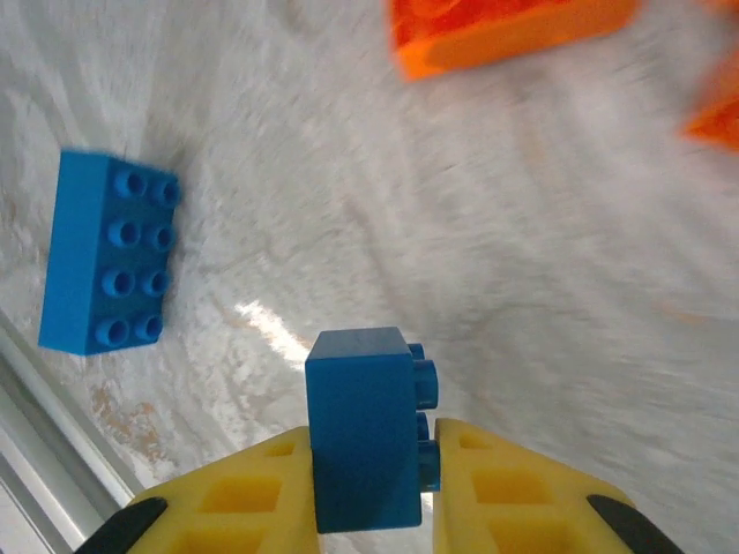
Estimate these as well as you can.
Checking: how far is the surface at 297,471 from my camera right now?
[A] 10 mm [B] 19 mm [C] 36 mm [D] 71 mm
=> D
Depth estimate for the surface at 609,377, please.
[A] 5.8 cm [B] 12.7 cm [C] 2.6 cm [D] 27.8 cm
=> B
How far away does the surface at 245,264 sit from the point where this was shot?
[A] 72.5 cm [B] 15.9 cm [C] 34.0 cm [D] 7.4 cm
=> B
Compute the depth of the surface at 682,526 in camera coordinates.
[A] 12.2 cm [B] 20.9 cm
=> A
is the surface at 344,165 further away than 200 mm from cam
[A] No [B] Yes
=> A
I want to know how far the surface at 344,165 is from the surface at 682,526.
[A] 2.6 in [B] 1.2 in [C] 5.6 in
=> C
